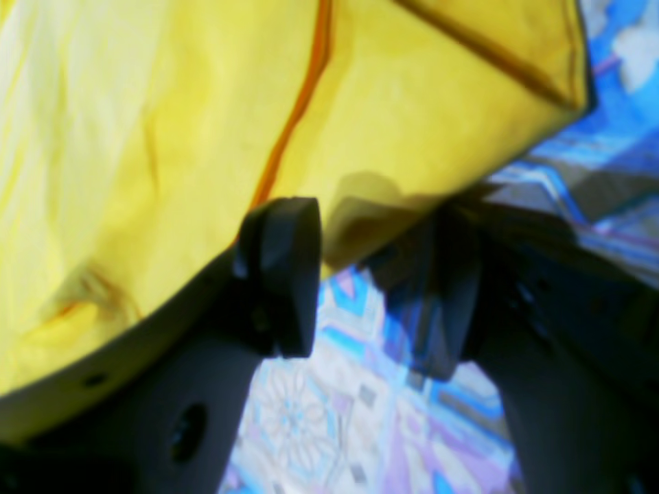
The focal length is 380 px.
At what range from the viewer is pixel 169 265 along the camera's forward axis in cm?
21.6

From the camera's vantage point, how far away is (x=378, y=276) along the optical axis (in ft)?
0.444

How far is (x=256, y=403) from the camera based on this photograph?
0.606ft

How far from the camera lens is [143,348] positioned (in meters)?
0.065

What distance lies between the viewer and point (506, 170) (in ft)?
0.338

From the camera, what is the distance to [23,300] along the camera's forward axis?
1.309 feet

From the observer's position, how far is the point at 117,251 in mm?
251

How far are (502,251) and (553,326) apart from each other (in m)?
0.022

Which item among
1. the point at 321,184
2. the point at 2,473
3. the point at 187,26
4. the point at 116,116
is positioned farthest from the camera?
the point at 116,116

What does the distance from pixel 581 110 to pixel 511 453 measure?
0.100 m

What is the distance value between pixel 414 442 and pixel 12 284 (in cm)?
45.4

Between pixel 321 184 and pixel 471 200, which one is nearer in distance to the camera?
pixel 471 200

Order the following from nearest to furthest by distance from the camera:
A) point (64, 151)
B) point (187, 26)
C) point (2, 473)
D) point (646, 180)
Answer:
point (2, 473) < point (646, 180) < point (187, 26) < point (64, 151)

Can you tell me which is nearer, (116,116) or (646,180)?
(646,180)

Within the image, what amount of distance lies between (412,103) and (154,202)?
160 mm

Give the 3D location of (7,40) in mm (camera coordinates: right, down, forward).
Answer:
(-291, -189, 373)

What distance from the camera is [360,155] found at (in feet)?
0.430

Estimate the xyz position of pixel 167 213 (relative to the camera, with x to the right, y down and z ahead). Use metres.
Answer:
(-0.085, -0.018, 0.212)

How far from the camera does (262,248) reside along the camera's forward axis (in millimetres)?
84

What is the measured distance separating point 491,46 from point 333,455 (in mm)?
159

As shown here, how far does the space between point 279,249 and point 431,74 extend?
7.4cm

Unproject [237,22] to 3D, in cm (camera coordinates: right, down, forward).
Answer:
(-3.9, -9.7, 16.8)

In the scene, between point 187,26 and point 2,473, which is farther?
point 187,26
